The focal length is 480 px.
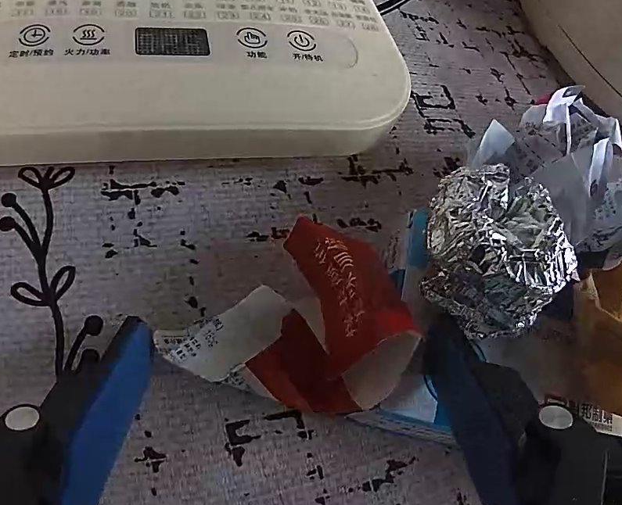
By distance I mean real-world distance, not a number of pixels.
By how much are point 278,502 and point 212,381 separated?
0.127 feet

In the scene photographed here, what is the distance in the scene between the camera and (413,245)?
136 millimetres

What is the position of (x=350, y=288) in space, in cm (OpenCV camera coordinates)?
(0.9, 0.9, 11.6)

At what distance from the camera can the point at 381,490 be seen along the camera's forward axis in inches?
5.09

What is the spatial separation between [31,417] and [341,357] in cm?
7.0

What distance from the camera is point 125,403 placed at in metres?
0.09

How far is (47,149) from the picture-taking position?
0.387ft

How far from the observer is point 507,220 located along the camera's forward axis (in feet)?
0.37

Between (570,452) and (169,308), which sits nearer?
(570,452)

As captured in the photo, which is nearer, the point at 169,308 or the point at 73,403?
the point at 73,403

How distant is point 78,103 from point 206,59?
0.141 feet

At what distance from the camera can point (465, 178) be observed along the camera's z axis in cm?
12.1

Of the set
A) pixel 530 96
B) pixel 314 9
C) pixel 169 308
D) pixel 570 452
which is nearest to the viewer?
pixel 570 452

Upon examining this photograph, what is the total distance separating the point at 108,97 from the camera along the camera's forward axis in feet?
0.40

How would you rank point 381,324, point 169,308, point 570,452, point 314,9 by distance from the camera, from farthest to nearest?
point 314,9
point 169,308
point 381,324
point 570,452

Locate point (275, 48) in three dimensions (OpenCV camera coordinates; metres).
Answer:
(-0.011, -0.068, 0.150)

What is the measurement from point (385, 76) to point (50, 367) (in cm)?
14.2

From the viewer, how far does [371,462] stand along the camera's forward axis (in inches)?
5.20

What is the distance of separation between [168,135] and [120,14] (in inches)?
1.99

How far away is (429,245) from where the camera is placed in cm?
12.2

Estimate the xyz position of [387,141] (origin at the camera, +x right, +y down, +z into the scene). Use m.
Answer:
(0.031, -0.044, 0.188)

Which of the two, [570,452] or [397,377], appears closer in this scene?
[570,452]

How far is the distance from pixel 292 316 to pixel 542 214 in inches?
2.74
